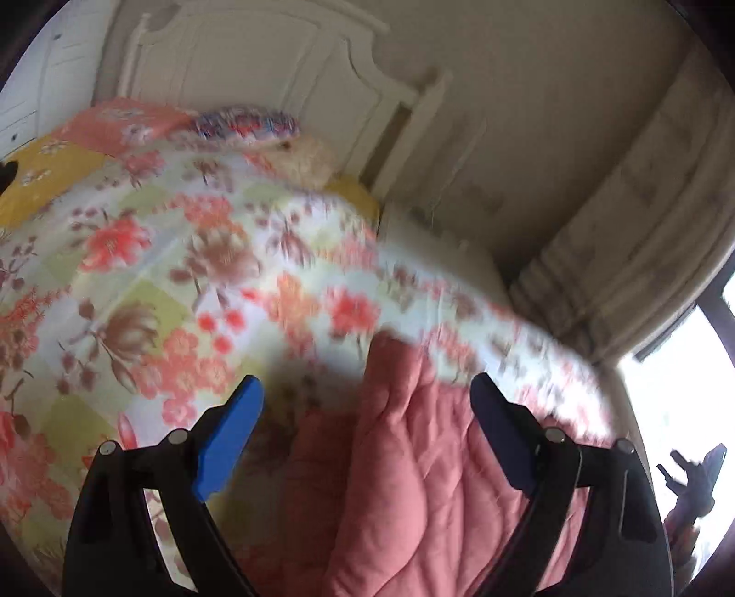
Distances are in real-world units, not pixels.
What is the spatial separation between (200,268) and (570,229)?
1.106 metres

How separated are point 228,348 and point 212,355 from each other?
15 millimetres

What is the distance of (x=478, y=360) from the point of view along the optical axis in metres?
0.390

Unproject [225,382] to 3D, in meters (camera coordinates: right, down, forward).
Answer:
(-0.108, 0.062, 0.192)

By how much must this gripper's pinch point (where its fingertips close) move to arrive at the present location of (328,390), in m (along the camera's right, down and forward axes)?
(-0.036, 0.049, 0.130)

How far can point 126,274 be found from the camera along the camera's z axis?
0.176 m

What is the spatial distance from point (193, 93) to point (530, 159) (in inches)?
56.13

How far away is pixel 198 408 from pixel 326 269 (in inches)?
9.02

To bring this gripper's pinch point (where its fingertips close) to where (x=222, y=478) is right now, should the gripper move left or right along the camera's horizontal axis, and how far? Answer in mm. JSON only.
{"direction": "left", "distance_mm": 44}

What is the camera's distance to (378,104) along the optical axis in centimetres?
82.3

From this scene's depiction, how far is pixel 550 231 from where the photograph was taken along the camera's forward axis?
1062 millimetres

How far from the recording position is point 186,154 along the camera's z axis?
1.011 feet

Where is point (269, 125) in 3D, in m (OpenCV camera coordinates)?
(-0.279, -0.510, 0.667)

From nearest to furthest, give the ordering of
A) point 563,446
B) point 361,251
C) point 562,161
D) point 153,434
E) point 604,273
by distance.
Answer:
point 563,446, point 153,434, point 361,251, point 604,273, point 562,161

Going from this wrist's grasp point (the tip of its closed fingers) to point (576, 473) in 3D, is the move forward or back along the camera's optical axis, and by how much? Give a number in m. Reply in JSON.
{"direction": "back", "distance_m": 0.083}

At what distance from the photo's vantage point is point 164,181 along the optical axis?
0.256 meters

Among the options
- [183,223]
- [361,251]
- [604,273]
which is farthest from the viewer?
[604,273]

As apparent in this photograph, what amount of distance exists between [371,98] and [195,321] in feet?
3.174

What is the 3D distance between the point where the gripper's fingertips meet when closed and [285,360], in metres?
0.139

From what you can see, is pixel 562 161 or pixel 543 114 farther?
pixel 562 161

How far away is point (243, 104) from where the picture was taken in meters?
0.832

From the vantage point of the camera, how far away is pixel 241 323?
0.742 feet

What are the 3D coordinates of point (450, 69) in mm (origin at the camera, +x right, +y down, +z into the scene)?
(297, -822, 712)

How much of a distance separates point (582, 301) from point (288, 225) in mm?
938

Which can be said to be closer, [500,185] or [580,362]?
[580,362]

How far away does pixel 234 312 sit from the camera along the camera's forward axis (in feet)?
0.738

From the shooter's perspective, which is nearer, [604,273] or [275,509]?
[275,509]
